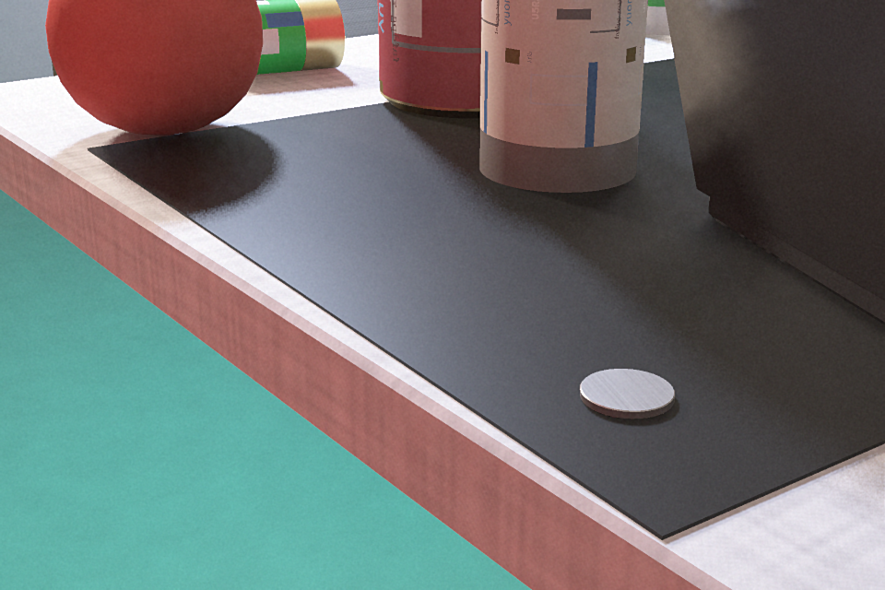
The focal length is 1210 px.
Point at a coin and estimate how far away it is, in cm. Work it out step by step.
Pixel: (627, 394)
Edge pixels: (580, 394), (674, 394)
Size in pixels = 674 - 580 = 94 px
Actual size ≈ 2.0 cm
Depth = focal length × actual size / size in pixels = 1210 × 2.0 / 94 = 25.7 cm
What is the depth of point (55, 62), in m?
0.434
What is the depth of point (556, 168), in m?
0.391
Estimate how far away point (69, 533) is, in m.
1.564
